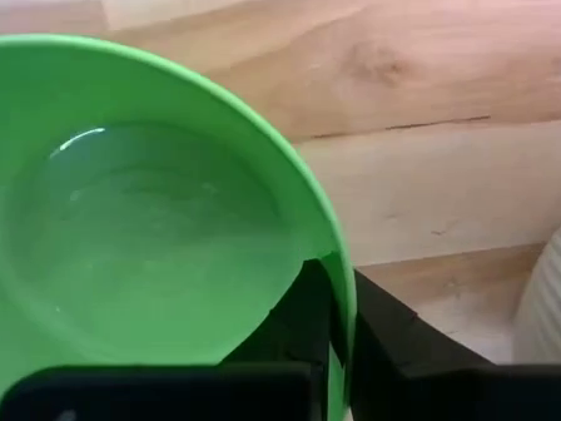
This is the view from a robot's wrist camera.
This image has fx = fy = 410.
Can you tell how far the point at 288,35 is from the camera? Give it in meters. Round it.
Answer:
Roughly 0.10 m.
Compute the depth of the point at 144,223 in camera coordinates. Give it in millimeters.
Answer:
It's 125 mm away.
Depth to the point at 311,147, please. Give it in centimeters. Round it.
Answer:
Depth: 11 cm.
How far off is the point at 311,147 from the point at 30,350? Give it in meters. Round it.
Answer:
Approximately 0.10 m.
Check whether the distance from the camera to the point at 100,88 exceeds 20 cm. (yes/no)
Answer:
no
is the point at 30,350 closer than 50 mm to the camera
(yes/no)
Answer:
no
